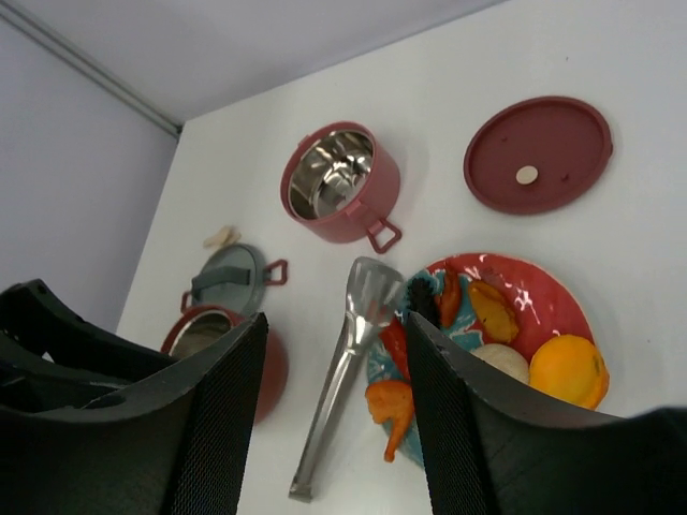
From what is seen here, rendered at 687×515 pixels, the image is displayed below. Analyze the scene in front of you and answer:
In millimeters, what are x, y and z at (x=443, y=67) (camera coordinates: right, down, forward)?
(137, -265, 570)

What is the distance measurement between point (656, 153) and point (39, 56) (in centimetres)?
96.0

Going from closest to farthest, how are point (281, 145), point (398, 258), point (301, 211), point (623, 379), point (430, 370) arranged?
point (430, 370) < point (623, 379) < point (398, 258) < point (301, 211) < point (281, 145)

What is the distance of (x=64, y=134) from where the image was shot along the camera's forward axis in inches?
30.89

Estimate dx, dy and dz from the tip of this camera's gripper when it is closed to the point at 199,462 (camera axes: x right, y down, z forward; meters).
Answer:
(-0.023, 0.018, -0.071)

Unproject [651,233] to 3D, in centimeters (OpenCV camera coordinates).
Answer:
(27.0, -2.4, 36.5)

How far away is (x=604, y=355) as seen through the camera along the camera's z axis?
0.351 m

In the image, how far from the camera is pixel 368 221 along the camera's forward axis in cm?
51.4

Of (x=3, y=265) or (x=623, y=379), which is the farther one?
(x=3, y=265)

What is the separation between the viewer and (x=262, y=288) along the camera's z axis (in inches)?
23.39

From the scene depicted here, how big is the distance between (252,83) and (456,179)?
1.654 ft

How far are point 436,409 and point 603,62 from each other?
49.8 centimetres

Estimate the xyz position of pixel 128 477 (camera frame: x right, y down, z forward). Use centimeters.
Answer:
(-2.9, 2.9, 5.5)

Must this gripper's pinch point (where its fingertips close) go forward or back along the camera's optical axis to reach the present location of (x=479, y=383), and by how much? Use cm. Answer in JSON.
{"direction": "back", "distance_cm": 6.4}

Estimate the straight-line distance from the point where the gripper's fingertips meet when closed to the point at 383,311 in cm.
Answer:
28.5

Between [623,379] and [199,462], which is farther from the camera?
[623,379]

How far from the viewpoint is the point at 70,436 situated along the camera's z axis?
4.4 centimetres

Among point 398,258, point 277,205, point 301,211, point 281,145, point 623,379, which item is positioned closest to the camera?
point 623,379

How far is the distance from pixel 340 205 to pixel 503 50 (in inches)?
11.17

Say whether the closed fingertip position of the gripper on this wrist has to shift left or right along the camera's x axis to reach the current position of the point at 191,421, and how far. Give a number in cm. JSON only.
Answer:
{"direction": "left", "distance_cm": 2.3}

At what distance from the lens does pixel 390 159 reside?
0.526 meters

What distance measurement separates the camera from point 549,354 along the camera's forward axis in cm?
33.7

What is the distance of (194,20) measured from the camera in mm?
691

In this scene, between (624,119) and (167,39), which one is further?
(167,39)

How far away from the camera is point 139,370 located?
0.301 metres

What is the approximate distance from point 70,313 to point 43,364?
62mm

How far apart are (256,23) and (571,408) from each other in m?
0.754
